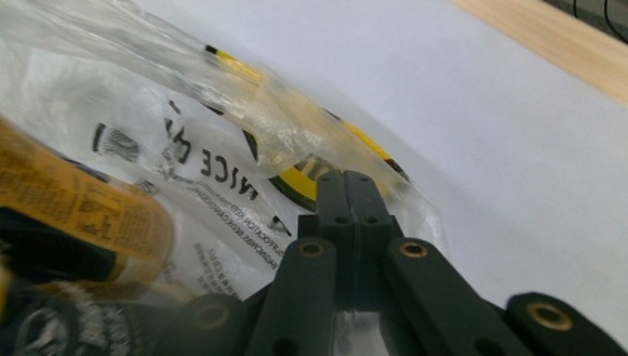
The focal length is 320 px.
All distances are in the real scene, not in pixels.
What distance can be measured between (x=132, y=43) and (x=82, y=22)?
0.156 ft

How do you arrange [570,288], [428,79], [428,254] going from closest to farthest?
[428,254] < [570,288] < [428,79]

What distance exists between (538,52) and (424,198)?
5.32 inches

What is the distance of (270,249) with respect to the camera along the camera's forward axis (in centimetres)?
16.0

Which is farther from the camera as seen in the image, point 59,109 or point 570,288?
point 59,109

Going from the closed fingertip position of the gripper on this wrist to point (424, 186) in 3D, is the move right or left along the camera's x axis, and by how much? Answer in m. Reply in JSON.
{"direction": "right", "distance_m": 0.051}

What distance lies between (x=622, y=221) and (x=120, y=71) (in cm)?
30.1

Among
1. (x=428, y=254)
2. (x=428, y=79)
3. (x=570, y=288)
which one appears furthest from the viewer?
(x=428, y=79)

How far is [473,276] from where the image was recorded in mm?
153

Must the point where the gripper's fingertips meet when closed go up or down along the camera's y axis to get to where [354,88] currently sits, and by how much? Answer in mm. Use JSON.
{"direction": "up", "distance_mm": 63}

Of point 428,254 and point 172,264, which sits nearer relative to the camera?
point 428,254

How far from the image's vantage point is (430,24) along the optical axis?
221 mm

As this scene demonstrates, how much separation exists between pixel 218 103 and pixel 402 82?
116mm

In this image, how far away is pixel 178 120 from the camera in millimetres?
197

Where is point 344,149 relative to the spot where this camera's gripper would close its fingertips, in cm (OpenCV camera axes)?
(0.8, -2.2, 6.7)

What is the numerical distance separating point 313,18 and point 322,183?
17.3 centimetres

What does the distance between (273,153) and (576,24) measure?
0.778 feet

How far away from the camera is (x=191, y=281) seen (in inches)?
6.32

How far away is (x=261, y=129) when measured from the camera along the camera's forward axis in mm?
188

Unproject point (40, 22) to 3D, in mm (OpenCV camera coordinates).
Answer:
(-200, -113, 235)

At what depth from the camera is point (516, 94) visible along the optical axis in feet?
0.630

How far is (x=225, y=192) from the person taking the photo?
0.177 metres

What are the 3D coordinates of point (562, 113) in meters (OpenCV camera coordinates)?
(0.144, -0.037, 0.184)

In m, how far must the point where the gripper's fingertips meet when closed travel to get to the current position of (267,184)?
0.073

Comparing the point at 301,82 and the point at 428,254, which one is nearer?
the point at 428,254

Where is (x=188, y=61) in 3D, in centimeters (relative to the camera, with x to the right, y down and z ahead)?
(-8.4, -7.8, 21.5)

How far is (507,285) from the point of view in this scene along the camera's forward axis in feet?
0.494
